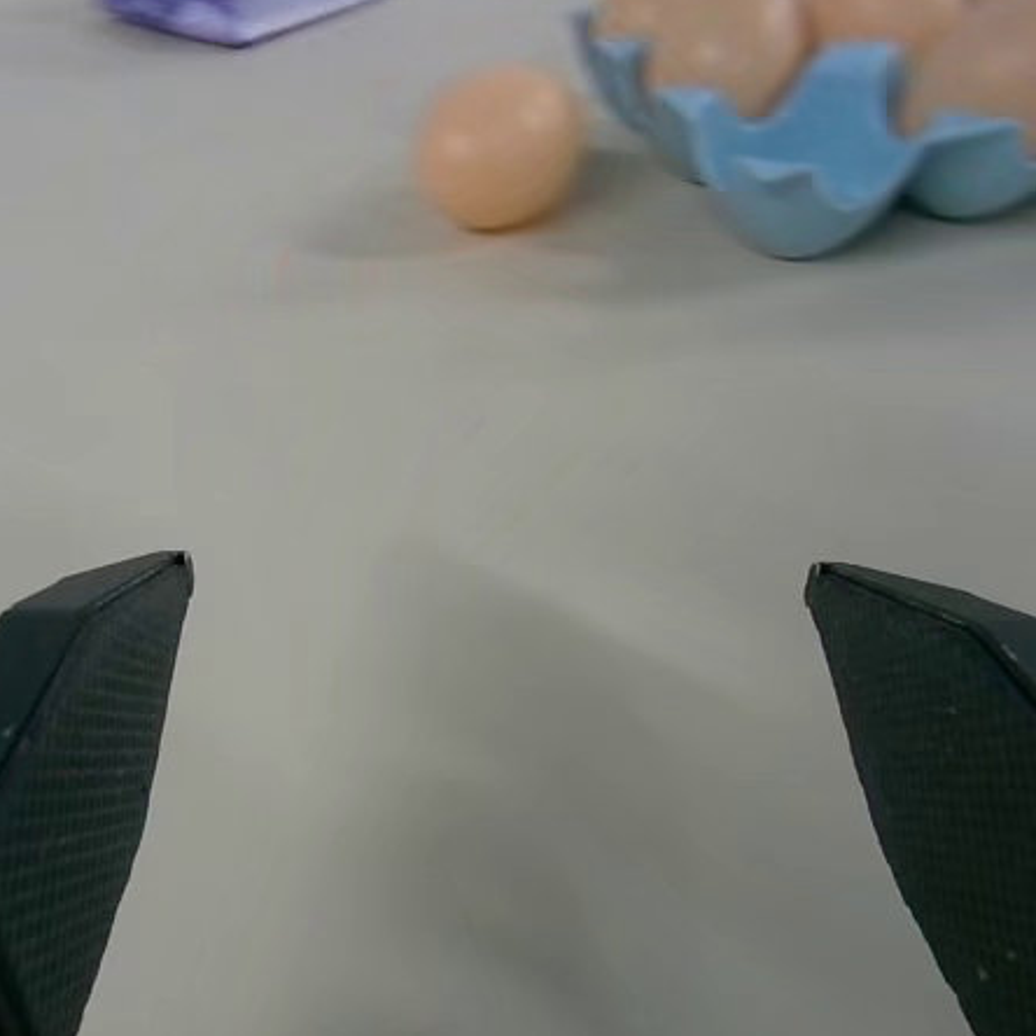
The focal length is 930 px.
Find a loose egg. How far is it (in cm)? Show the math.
Location: (495, 145)
Edges: (414, 149), (586, 149)
Apparent size = 586 - 414 = 172 px
Physical size: about 4.6 cm
Depth = focal length * physical size / apparent size = 930 * 4.6 / 172 = 24.9 cm
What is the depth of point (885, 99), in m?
0.220
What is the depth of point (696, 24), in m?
0.235
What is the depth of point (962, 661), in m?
0.075
